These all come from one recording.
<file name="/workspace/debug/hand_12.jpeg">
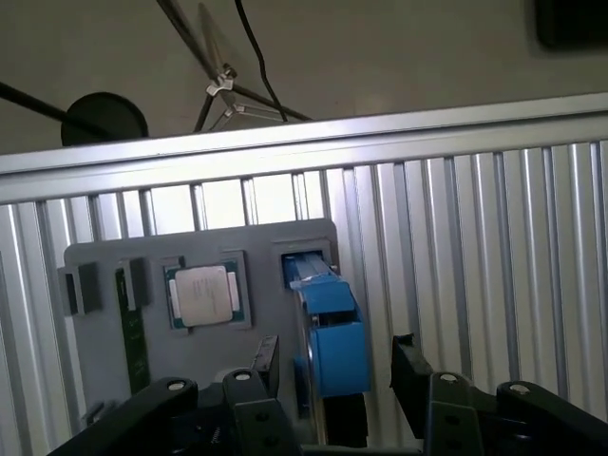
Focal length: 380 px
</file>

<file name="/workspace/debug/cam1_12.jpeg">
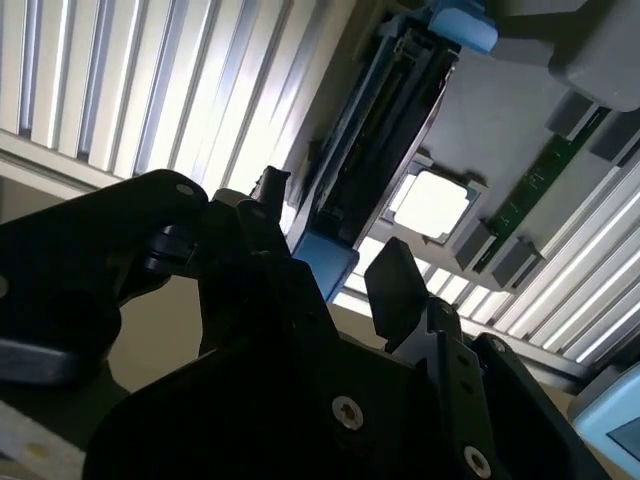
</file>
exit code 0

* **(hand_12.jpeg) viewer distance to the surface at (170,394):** 0.11 meters.
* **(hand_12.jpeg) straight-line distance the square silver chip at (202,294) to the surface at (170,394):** 0.17 meters.
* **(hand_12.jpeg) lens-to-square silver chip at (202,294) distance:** 0.28 meters.
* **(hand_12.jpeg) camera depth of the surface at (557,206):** 0.30 meters.
